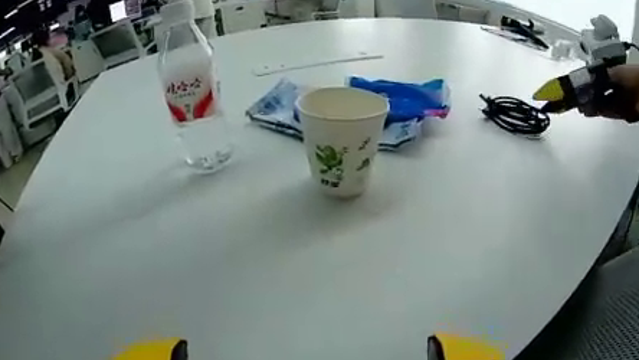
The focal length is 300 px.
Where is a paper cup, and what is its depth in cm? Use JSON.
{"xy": [344, 149], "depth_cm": 22.6}
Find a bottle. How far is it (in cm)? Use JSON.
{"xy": [187, 58], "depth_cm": 22.7}
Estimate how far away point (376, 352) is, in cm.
16.5
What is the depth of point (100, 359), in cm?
15.8
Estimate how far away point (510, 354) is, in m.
0.149
